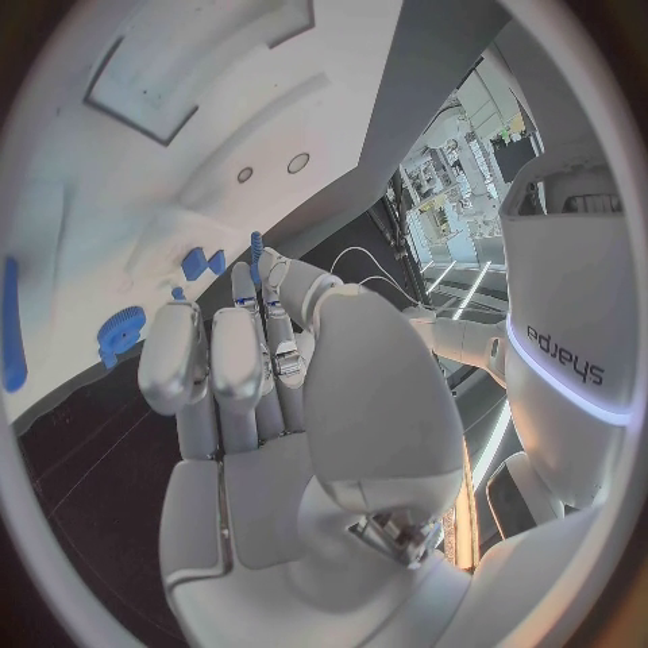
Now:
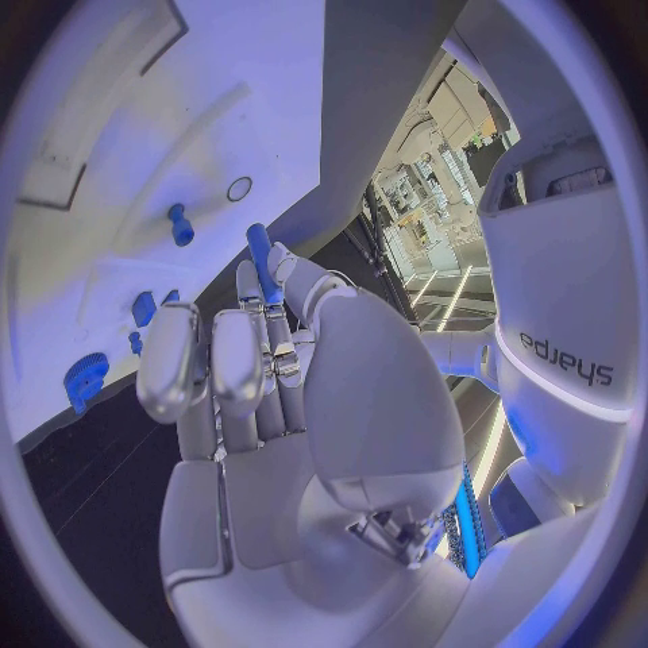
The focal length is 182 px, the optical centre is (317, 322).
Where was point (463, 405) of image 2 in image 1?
[470, 399]
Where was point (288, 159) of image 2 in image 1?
[339, 143]
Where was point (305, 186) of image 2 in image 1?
[346, 167]
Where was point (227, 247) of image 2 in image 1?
[272, 215]
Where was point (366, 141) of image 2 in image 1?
[403, 131]
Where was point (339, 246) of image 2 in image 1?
[363, 225]
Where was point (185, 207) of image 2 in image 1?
[253, 171]
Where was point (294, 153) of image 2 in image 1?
[345, 137]
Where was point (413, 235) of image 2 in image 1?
[434, 221]
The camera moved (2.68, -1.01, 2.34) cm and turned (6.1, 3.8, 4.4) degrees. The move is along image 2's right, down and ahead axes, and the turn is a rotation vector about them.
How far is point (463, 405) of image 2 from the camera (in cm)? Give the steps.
In image 1: (470, 399)
Lens distortion: too large to triangulate
Depth ≈ 251.4 cm
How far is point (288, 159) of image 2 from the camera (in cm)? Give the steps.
In image 1: (339, 143)
Lens distortion: too large to triangulate
Depth ≈ 13.4 cm
